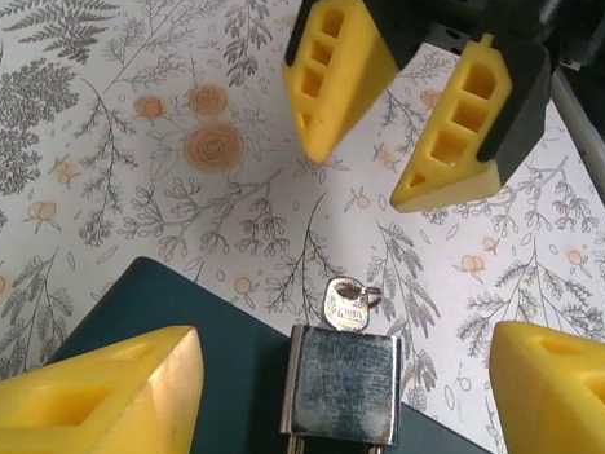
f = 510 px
How far up or down in the gripper frame must the TCP shift to be aligned with the silver padlock at <341, 395>? -> Down: 0.032 meters
Tool tip moves 0.03 meters along its heading. Still short of the silver padlock at <341, 395> afterwards? (yes/no) -> No
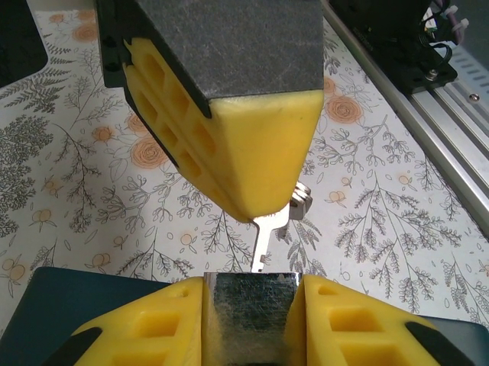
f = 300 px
How far up or down in the gripper frame must the TCP shift to be aligned with the thin silver key at <277, 220>? -> Up: 0.018 meters
Tool tip moves 0.025 meters along its heading. Still short of the thin silver key at <277, 220> afterwards? (yes/no) -> No
